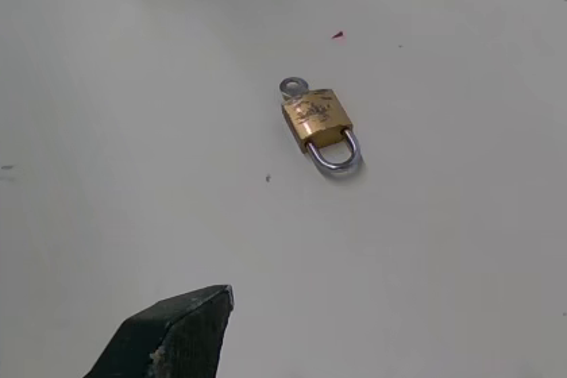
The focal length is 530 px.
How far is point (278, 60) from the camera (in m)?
0.246
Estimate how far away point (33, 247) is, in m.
0.196
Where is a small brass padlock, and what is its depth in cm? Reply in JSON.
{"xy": [316, 116], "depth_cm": 21.9}
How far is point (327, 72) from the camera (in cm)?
24.3
